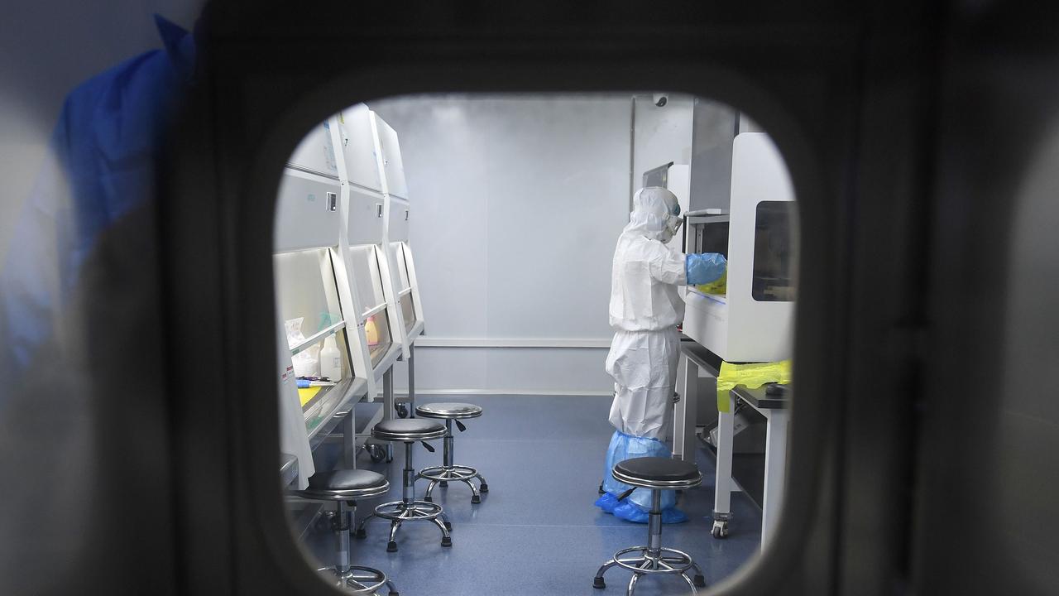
Looking through the camera, point 117,2 is about 6.6ft away.
The straight-line distance between the yellow biohazard bag near 749,379 and the biosafety cabinet near 311,297 is 6.4ft.
Point 931,113 and the blue shoe cover near 643,513 sit about 9.9ft from each other.
The yellow biohazard bag near 749,379 appears at a camera distance of 13.3ft.
Point 931,113 appears at a camera distance of 6.8ft.
The distance from point 117,2 to point 248,238 is 1.9ft.
Measured from the camera, the blue shoe cover near 643,513 is 15.3ft away.
The picture puts the biosafety cabinet near 311,297 at a depth of 12.6ft.
